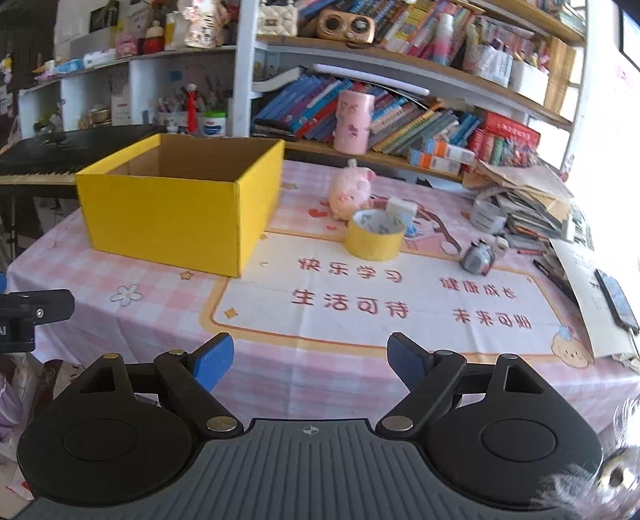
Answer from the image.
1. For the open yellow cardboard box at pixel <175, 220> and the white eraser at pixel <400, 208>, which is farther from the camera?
The white eraser
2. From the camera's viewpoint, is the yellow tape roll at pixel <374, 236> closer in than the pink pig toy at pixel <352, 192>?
Yes
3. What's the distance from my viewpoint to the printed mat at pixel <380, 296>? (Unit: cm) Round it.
About 34 cm
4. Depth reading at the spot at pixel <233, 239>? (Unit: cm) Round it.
About 30 cm
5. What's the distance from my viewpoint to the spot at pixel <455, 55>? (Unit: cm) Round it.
About 57 cm
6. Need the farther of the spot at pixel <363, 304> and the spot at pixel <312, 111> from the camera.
The spot at pixel <312, 111>
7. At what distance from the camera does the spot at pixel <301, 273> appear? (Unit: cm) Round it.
About 36 cm
